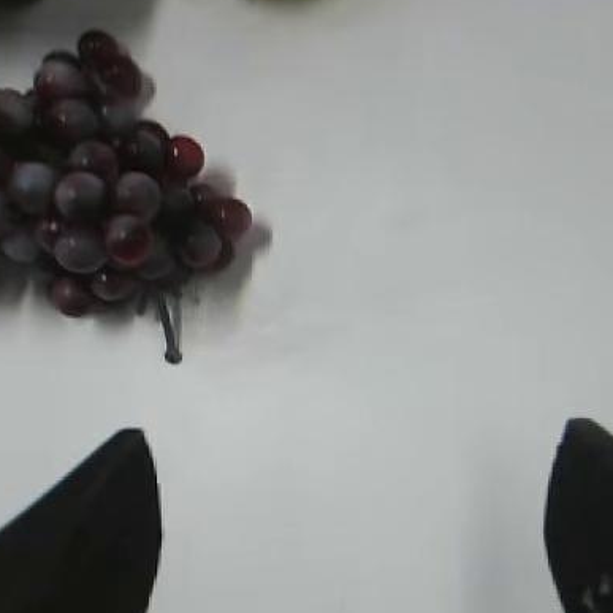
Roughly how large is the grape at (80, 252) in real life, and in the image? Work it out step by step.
Actual size ≈ 1.5 cm
Edges: (80, 228), (80, 273)
Size in the image = 273 − 228 = 45 px
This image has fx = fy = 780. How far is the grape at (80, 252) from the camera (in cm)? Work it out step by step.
Depth = focal length × actual size / size in the image = 780 × 1.5 / 45 = 26.0 cm
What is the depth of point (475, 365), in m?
0.313
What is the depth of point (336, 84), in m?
0.338
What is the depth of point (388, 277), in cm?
32.2
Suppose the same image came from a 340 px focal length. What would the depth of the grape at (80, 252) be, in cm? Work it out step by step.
Depth = focal length × actual size / size in the image = 340 × 1.5 / 45 = 11.3 cm
